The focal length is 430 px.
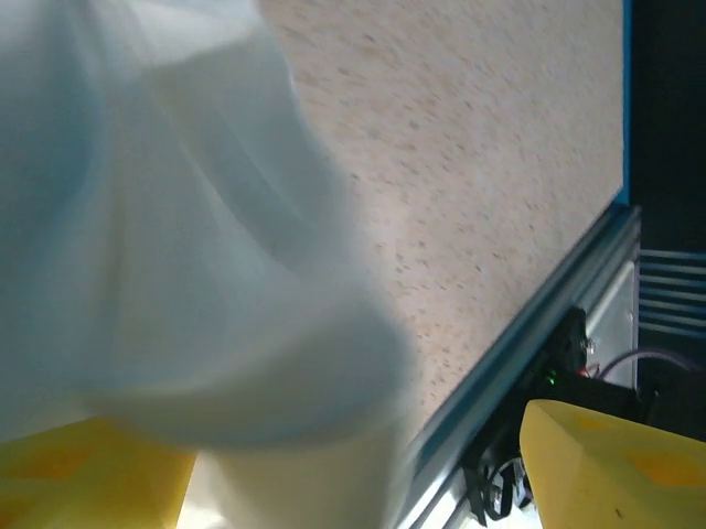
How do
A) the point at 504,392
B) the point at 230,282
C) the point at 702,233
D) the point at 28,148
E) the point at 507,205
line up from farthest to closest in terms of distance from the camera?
1. the point at 702,233
2. the point at 504,392
3. the point at 507,205
4. the point at 230,282
5. the point at 28,148

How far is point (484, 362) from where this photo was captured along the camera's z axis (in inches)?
10.92

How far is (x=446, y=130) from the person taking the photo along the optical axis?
8.61 inches

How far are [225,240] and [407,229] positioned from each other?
9.6 centimetres

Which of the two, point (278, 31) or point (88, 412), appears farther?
point (278, 31)

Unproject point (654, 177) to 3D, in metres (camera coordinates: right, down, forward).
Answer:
(0.346, -0.099, 0.487)

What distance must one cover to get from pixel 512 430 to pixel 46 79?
317mm

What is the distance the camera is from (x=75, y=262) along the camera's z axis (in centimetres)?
10.9

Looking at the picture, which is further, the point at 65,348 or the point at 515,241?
the point at 515,241

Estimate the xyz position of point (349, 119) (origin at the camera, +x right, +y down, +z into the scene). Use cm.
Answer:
(-0.2, -5.8, 17.2)

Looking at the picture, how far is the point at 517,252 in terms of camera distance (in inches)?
11.56

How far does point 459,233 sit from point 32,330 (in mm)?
195

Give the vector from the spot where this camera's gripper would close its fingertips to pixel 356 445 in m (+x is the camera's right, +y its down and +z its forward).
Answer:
(0.000, 0.045, 0.094)

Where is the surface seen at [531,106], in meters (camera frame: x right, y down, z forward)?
(0.118, -0.105, 0.283)

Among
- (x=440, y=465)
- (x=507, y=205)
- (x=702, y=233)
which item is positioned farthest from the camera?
(x=702, y=233)

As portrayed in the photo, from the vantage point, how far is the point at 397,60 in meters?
0.188

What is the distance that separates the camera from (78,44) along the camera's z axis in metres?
0.104

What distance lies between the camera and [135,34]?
11.3 cm

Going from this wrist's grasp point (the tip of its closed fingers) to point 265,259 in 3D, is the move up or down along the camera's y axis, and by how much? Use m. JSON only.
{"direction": "up", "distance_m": 0.036}

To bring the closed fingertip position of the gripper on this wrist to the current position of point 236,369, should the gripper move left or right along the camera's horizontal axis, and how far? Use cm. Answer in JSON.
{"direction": "left", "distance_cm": 3.9}

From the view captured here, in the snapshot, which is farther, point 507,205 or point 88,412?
point 507,205

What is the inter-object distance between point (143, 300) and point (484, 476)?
25.0 cm

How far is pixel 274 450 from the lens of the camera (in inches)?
6.01

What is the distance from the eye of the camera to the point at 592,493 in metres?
0.067

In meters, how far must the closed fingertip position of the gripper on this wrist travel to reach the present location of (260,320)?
0.064

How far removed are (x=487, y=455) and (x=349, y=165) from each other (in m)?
0.214

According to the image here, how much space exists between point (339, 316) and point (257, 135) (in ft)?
0.254
